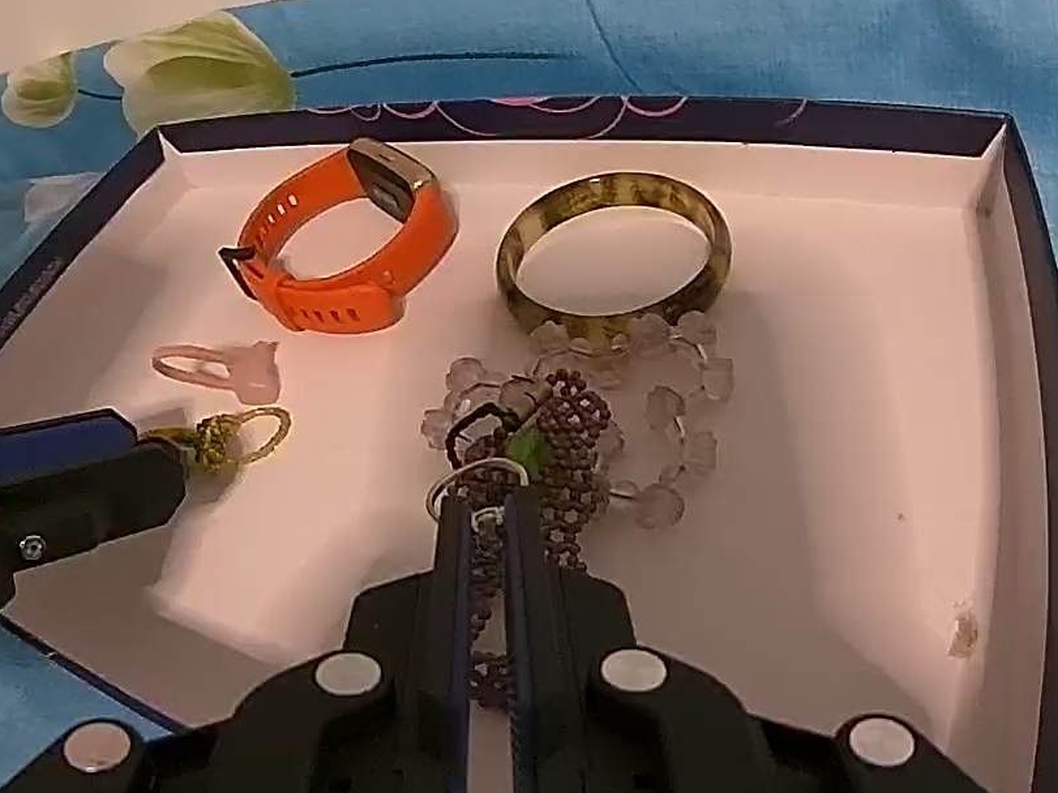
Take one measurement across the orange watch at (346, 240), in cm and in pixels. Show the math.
Real size ≈ 6.0 cm
Opposite edges: (279, 320), (414, 160)
Apparent size = √((414 - 279)² + (320 - 160)²) = 209 px
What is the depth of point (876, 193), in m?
0.20
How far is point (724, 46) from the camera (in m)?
0.25
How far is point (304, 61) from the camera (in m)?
0.33
